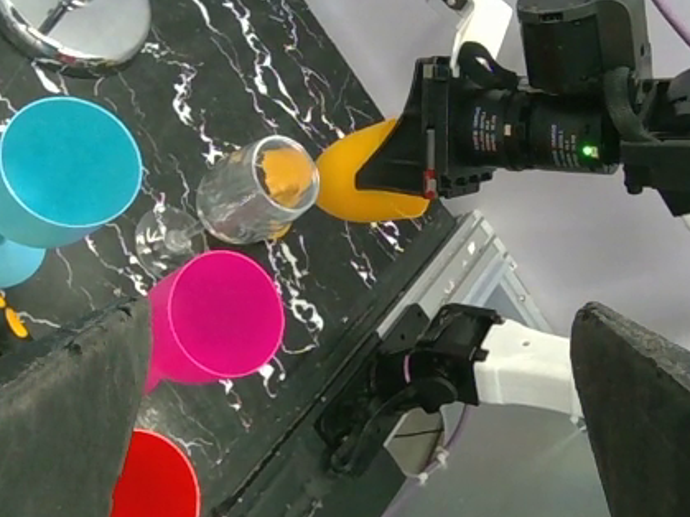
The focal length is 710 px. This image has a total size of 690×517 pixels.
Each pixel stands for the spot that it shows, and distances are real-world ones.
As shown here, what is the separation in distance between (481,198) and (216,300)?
0.503 m

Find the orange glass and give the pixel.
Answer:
[343, 175]

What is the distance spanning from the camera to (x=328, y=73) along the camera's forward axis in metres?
0.830

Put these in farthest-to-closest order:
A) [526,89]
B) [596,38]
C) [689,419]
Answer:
1. [526,89]
2. [596,38]
3. [689,419]

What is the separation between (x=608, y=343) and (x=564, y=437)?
2.799 ft

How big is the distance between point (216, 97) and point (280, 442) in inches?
13.40

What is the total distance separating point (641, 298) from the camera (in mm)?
873

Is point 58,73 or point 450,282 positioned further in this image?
point 450,282

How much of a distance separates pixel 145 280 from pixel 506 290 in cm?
49.9

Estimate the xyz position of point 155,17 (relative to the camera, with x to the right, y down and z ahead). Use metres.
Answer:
(-0.185, -0.237, 0.693)

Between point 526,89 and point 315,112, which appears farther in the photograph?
point 315,112

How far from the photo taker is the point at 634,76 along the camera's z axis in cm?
40.3

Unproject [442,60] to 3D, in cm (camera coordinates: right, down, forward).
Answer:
(6.8, -13.8, 48.9)

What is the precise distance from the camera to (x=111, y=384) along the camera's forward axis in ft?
0.423

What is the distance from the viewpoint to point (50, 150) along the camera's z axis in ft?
1.511

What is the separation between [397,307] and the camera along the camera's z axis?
0.803 metres

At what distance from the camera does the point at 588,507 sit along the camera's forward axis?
91.1 centimetres

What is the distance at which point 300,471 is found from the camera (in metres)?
0.663
